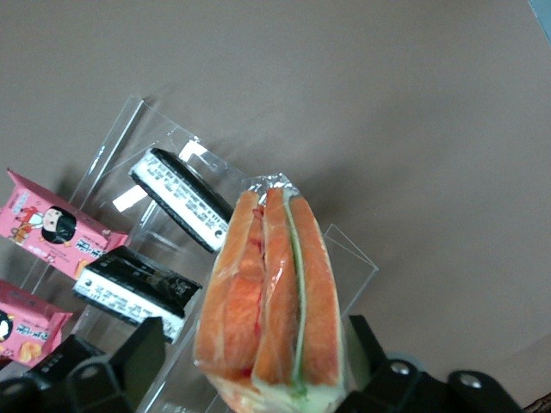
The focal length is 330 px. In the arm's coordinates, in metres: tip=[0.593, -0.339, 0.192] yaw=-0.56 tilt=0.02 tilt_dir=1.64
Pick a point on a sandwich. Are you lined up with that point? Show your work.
Sandwich: at (271, 292)
Going straight down, the gripper lands at: (258, 320)
Error right in the picture: about 0.008 m
Error up in the picture: about 0.025 m
Picture right, in the arm's axes = (cos(yaw), sin(yaw)) = (cos(-0.56), sin(-0.56)) = (0.847, -0.531)
Picture up, in the arm's axes = (-sin(yaw), cos(yaw)) = (0.531, 0.847)
Move = error right * picture right + error up * picture up = 0.008 * (0.847, -0.531) + 0.025 * (0.531, 0.847) = (0.020, 0.017) m
Goal = tip + move = (0.593, -0.339) + (0.020, 0.017) = (0.613, -0.322) m
Length of the move = sqrt(0.020^2 + 0.017^2) = 0.026 m
Lined up (within 0.02 m)? 0.026 >= 0.02, so no
